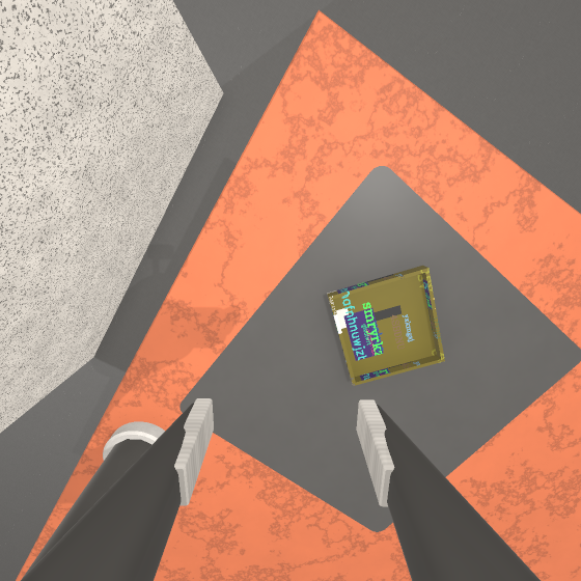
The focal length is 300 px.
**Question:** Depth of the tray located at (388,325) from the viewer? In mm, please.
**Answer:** About 378 millimetres.

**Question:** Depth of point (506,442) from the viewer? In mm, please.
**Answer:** About 436 millimetres.

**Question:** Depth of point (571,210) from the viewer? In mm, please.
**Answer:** About 347 millimetres.

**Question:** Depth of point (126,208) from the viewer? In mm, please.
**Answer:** About 752 millimetres.

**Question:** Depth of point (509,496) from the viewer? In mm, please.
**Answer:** About 465 millimetres.

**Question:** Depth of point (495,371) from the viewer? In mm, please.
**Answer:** About 403 millimetres.

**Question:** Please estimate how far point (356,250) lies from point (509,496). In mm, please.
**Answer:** About 458 millimetres.

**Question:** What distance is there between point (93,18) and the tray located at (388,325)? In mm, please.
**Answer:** About 542 millimetres.

